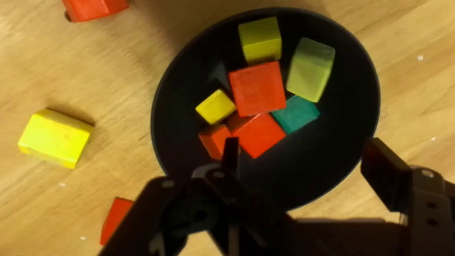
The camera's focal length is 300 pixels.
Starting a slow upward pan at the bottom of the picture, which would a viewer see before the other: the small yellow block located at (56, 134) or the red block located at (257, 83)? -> the small yellow block
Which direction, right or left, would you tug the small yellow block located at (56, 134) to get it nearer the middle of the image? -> right
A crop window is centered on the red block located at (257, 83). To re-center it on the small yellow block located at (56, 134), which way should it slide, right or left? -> left
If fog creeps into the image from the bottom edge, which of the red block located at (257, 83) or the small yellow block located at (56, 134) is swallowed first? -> the small yellow block
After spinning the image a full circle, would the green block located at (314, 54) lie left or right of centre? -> right
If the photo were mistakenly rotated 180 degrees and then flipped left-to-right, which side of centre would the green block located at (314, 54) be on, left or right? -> right
